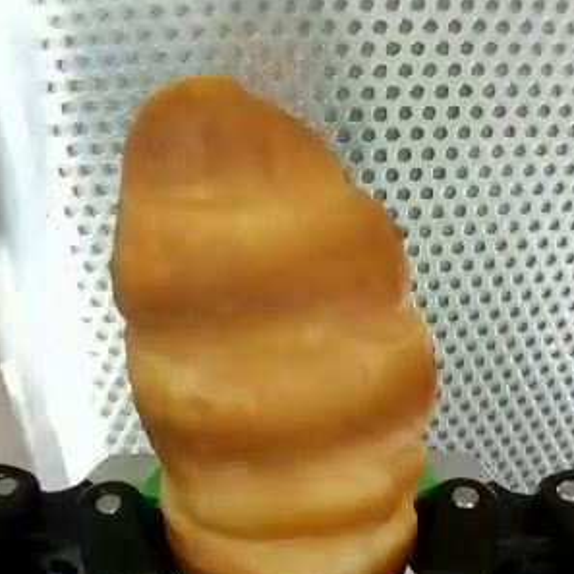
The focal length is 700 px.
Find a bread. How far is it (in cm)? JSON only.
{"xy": [283, 368], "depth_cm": 8.9}
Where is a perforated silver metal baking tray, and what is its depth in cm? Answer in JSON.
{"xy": [515, 16], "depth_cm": 21.4}
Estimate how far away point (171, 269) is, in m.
0.090
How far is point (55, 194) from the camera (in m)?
0.225
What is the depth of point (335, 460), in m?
0.091
